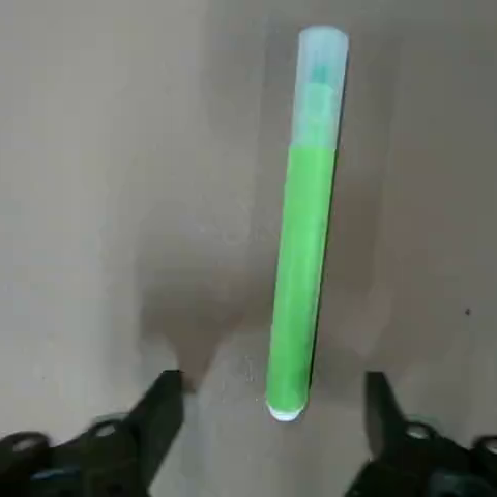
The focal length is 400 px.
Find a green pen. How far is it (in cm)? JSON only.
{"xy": [323, 46], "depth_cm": 12.5}
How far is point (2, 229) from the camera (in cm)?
14.8
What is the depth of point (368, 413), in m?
0.13
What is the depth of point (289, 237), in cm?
13.7
